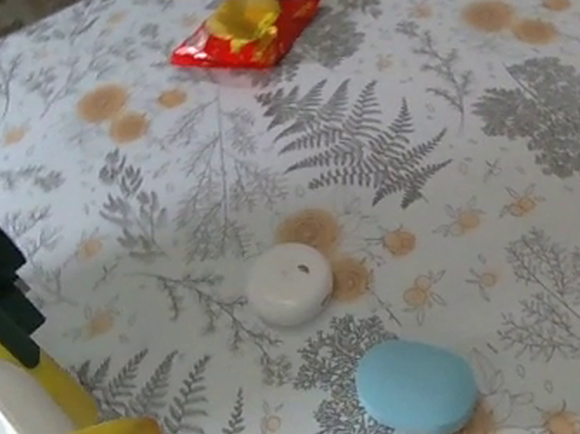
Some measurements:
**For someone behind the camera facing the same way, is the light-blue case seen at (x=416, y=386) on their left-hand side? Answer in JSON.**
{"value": "no"}

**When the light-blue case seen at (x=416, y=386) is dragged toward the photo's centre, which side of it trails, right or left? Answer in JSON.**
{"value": "right"}

